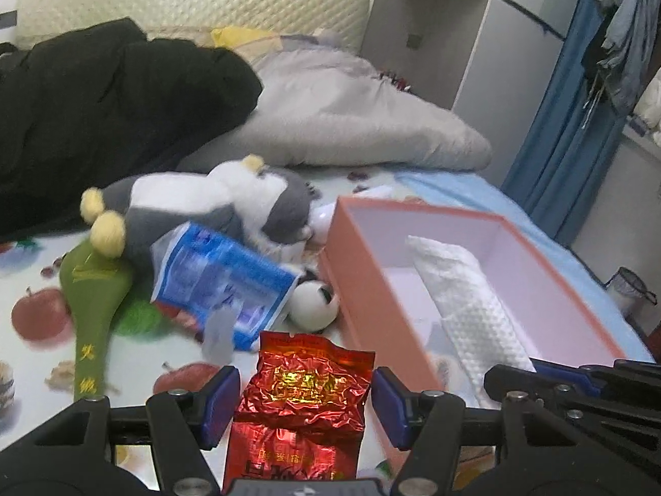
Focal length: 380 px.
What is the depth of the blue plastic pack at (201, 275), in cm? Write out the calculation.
Actual size ≈ 15.3 cm
Edges: (152, 247), (276, 318)
Apparent size = sqrt((276 - 152)^2 + (318 - 247)^2) = 143 px
Distance from the camera = focal length * actual size / apparent size = 380 * 15.3 / 143 = 40.7 cm
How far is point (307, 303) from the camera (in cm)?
41.6
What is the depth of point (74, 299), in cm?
36.0
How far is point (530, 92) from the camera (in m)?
1.797
